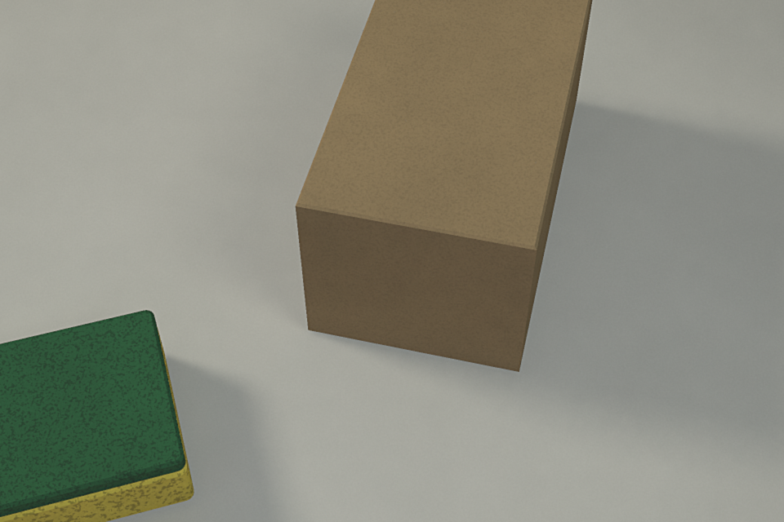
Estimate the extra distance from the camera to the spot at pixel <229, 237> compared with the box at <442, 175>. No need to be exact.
7 centimetres farther.

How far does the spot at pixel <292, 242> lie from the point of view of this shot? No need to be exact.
I'd say 45 centimetres.

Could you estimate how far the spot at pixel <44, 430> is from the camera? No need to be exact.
About 37 centimetres.

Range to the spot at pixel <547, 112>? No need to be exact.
39 centimetres from the camera.

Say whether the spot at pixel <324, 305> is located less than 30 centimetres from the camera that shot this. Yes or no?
No

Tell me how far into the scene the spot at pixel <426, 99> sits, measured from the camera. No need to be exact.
The spot at pixel <426, 99> sits about 40 centimetres away.

